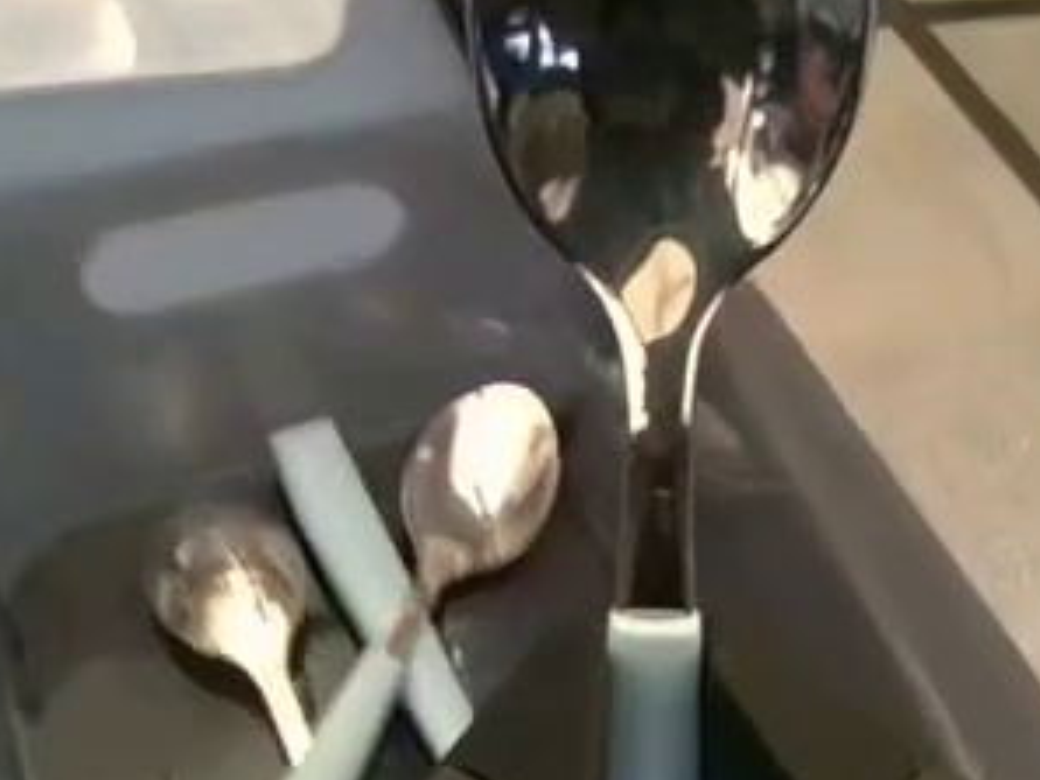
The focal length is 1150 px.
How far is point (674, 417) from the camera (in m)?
0.110
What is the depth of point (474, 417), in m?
0.237
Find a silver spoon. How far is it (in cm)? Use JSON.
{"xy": [222, 575], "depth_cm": 22.8}
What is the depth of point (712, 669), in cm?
9.3
